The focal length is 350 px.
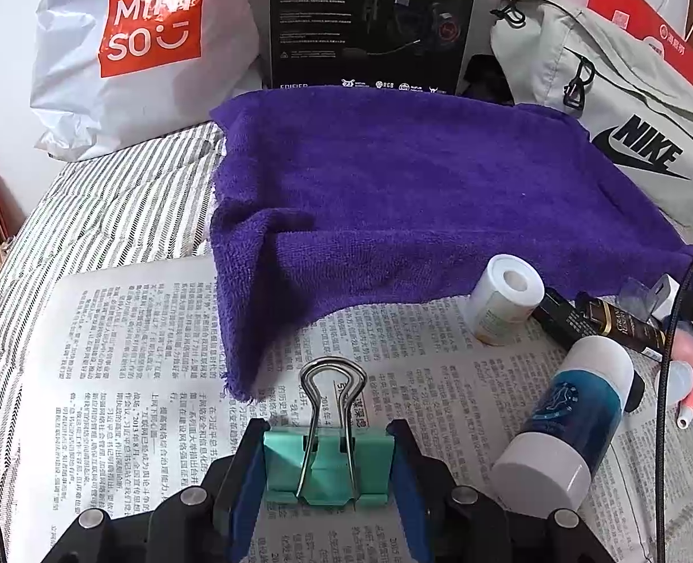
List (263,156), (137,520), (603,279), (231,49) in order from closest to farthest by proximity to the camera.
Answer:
(137,520) < (603,279) < (263,156) < (231,49)

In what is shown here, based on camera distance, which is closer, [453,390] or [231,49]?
[453,390]

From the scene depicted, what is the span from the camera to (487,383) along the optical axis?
0.449 feet

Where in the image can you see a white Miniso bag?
(133,46)

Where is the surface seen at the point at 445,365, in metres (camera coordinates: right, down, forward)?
(0.042, 0.035, 0.142)

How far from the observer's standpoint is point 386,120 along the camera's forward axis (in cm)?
28.4

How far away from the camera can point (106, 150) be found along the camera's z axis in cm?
26.7

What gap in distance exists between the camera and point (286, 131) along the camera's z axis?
0.252 m

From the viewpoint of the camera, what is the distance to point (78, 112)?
0.226 meters

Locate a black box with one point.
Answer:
(374, 11)

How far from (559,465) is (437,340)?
7.9 centimetres

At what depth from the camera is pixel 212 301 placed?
155 mm

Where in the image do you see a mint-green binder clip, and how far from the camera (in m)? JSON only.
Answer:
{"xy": [328, 472], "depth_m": 0.097}

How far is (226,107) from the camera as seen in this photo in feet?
0.810

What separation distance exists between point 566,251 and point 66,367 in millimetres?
246

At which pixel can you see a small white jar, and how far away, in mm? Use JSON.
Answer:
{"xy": [506, 298], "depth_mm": 131}

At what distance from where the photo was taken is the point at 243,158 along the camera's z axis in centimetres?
18.1

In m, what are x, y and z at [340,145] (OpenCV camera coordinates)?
(-0.004, -0.105, 0.257)

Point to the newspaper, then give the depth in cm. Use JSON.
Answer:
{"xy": [133, 401], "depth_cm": 11.6}

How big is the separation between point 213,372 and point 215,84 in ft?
0.893

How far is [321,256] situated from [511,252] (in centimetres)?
8.6

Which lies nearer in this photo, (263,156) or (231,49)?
(263,156)
